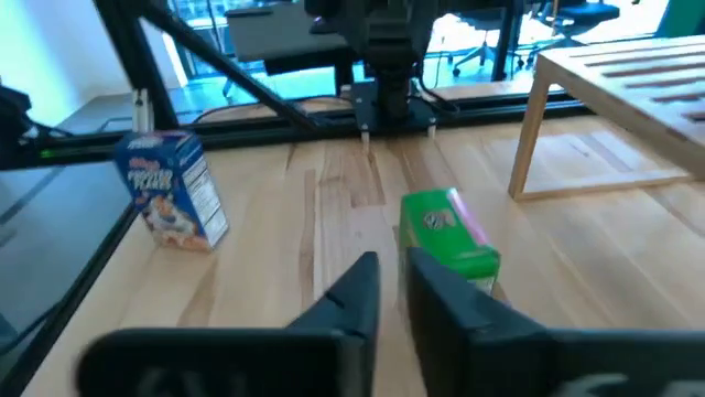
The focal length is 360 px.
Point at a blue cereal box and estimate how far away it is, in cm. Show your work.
Position in the image: (171, 199)
Edge pixels: (151, 134), (191, 250)
Size in the image = sqrt((191 - 151)^2 + (250 - 134)^2) = 123 px
Physical size ≈ 12.9 cm
Distance from the camera = focal length * physical size / size in the image = 360 * 12.9 / 123 = 37.8 cm
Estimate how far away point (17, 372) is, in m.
0.29
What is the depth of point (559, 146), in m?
0.53
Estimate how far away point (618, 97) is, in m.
0.25
